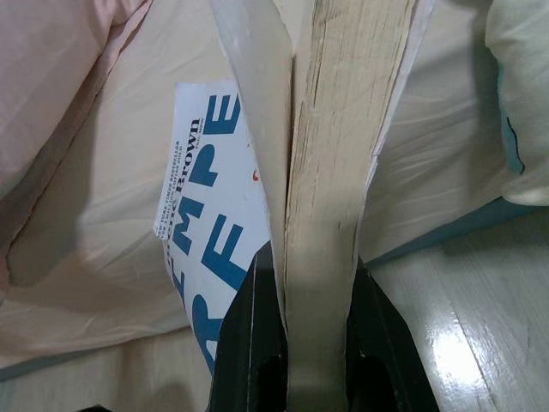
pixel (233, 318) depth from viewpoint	7 centimeters
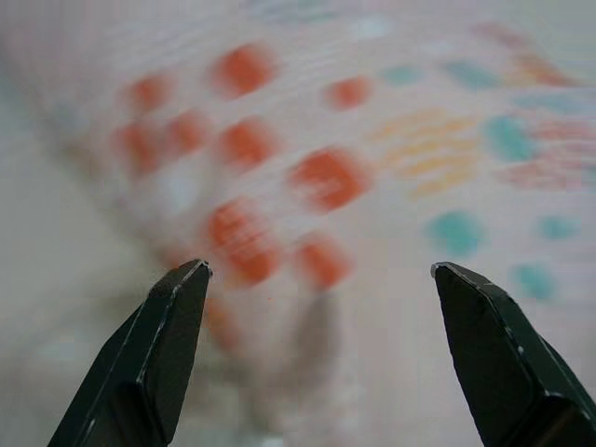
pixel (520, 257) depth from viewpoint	19 centimeters
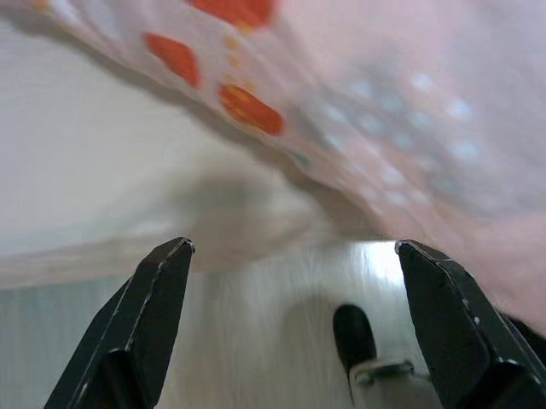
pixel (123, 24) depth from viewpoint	18 centimeters
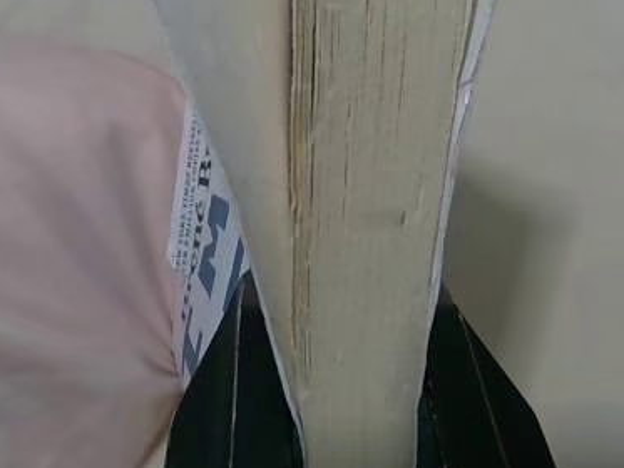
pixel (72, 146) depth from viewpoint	21 centimeters
